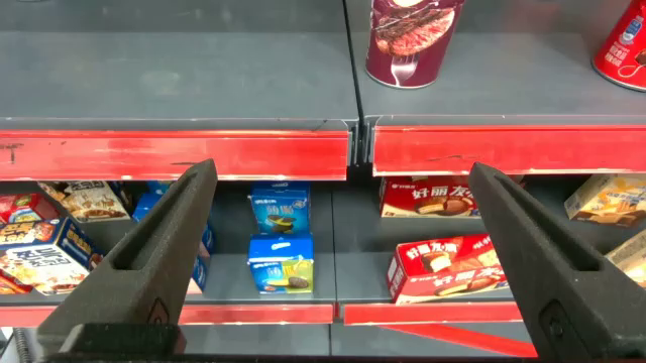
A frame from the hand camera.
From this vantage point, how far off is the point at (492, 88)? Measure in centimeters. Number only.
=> 27.6
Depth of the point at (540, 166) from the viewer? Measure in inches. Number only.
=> 10.4
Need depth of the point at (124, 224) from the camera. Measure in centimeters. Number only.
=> 66.5
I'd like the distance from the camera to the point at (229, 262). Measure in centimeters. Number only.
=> 62.8
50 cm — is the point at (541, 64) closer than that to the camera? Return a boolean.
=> true
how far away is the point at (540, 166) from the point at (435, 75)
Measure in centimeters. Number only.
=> 11.2
